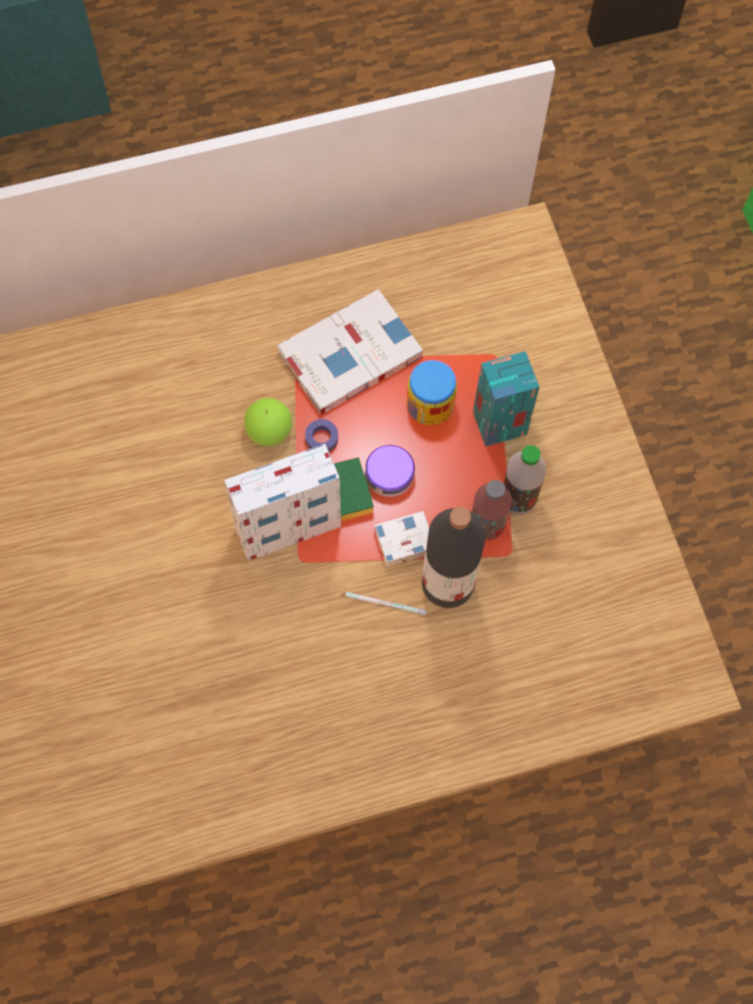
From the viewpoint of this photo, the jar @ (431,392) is 2.43 meters away.
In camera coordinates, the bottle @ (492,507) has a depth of 2.32 meters.
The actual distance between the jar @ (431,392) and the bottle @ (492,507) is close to 0.24 meters.
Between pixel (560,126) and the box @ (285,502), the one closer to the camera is the box @ (285,502).
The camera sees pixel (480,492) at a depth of 2.33 meters.
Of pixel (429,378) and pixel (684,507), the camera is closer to pixel (429,378).
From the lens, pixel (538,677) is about 2.36 meters away.
